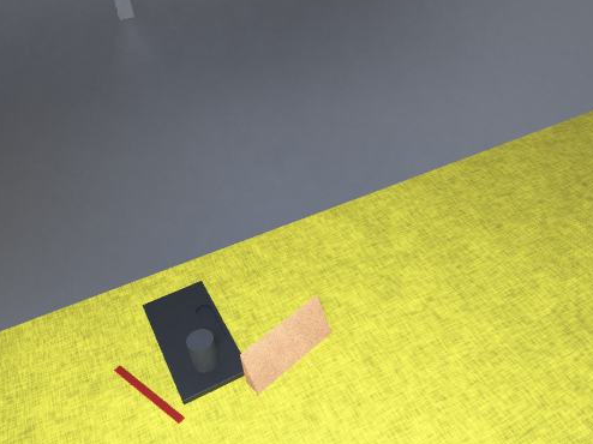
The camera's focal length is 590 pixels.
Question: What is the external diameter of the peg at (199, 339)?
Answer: 4.0cm

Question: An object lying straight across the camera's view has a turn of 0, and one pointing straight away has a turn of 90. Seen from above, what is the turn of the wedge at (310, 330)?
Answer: 43 deg

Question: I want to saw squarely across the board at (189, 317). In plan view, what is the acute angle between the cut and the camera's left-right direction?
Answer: 23 deg

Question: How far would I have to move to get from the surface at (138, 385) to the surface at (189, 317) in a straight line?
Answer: 13.4cm

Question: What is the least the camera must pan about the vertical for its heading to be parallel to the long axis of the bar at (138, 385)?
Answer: 46 deg

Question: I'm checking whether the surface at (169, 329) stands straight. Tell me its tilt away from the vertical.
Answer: 90 deg

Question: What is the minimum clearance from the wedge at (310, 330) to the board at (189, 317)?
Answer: 0.9cm

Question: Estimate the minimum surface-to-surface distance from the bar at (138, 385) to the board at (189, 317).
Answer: 1.3cm

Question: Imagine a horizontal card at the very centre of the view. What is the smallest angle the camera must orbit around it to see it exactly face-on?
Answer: 48 deg

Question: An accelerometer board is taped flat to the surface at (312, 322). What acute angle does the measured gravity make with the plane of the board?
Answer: 22 deg

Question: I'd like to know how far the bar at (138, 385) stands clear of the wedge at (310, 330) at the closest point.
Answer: 9.9cm

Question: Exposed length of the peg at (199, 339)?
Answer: 5.3cm

